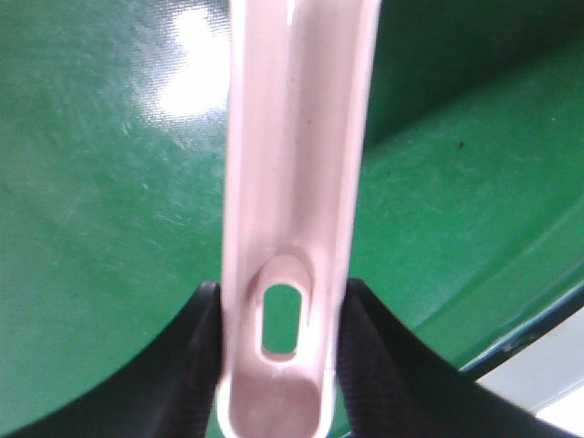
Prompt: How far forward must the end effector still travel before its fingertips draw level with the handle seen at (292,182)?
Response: 1.1 cm

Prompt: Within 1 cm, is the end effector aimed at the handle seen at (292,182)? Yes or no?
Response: no

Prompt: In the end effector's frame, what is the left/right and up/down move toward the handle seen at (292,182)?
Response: right: 0.3 cm; up: 3.3 cm

